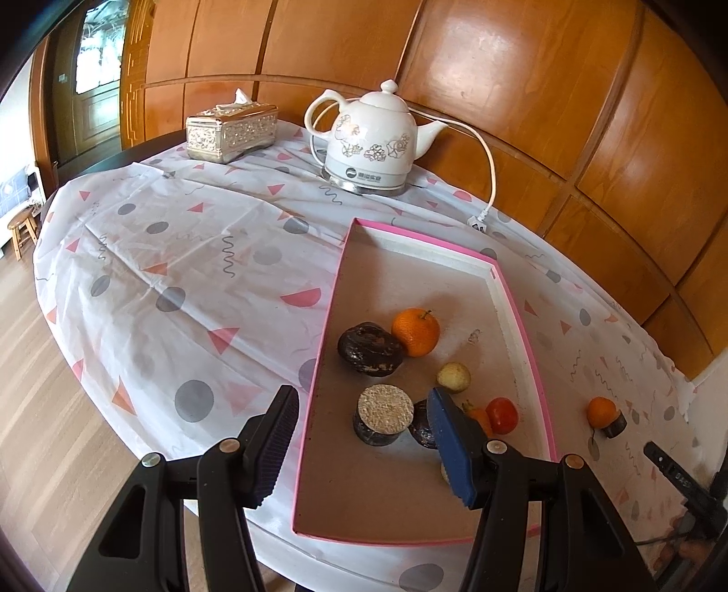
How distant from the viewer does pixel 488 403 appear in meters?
0.214

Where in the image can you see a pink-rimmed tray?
[528,337]

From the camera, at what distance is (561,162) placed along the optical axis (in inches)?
14.13

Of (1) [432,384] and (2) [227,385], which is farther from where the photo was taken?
(1) [432,384]

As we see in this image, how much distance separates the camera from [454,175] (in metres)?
0.483

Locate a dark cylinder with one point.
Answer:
(615,427)

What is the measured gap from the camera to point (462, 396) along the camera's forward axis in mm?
214

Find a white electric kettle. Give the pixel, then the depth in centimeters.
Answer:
(373, 146), 36.2 centimeters

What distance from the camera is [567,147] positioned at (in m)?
0.334

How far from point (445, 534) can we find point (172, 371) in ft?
0.728

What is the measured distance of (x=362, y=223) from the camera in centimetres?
30.6

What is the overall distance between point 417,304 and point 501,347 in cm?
10.0

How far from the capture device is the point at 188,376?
170mm

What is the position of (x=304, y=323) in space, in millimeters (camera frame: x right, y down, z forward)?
(-47, 5, 228)

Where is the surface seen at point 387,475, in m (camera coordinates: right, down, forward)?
(0.017, 0.103, 0.161)

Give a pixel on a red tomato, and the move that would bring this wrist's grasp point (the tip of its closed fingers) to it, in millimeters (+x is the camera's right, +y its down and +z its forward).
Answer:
[502,415], offset (106, 39, 52)

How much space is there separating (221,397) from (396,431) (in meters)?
0.117

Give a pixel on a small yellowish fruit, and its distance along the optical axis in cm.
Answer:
(454,377), 20.0 cm

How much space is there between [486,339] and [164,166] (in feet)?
1.997

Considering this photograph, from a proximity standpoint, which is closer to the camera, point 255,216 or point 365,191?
point 255,216

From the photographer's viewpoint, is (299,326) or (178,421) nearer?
(178,421)

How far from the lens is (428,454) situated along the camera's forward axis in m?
0.175

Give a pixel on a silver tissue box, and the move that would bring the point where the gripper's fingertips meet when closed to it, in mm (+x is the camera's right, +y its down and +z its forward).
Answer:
[232,132], offset (-234, -370, 257)
